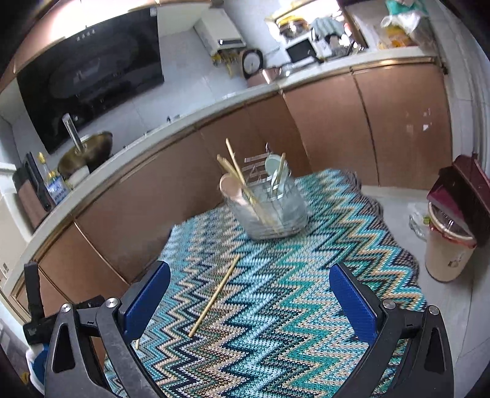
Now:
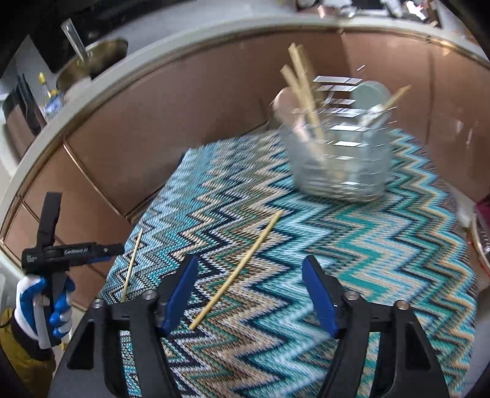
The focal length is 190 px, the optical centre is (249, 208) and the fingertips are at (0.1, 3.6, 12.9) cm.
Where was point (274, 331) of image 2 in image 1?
[242, 348]
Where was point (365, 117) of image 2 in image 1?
[272, 179]
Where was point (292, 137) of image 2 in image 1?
[237, 205]
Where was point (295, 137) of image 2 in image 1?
[239, 205]
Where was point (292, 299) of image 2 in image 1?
[251, 326]
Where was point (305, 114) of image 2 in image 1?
[241, 187]
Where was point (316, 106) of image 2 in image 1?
[245, 181]
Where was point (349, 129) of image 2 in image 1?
[266, 190]
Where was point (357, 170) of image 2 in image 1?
[280, 214]
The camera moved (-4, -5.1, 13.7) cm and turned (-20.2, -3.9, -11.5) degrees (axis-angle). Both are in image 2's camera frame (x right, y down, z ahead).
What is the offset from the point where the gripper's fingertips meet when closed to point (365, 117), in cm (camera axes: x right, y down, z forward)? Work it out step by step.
Match in image 1: (272, 179)
Lens distortion: too large to triangulate
Depth by eye ≈ 15.9 cm
Right of the camera ≈ 12.6 cm
Down from the camera ≈ -9.9 cm
From the fingertips = (right, down, depth) - fingertips = (12.6, -9.9, 15.9) - (0.1, 3.6, 12.9) = (12.5, -13.5, 3.0) cm
If I closed now, would that point be between the fingertips? no
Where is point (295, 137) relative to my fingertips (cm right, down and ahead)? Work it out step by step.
Match in image 1: (239, 205)
Lens distortion: too large to triangulate
Depth by eye ≈ 21.3 cm
Right of the camera ≈ 5.7 cm
Down from the camera ≈ -8.5 cm
From the fingertips = (right, down, depth) - fingertips = (5.7, -8.5, 21.3) - (0.1, 3.6, 12.9) = (5.6, -12.1, 8.4) cm
If I closed now, would that point be between the fingertips? no
